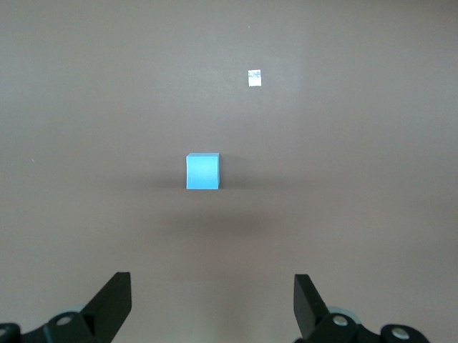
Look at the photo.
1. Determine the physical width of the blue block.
Just about 60 mm.
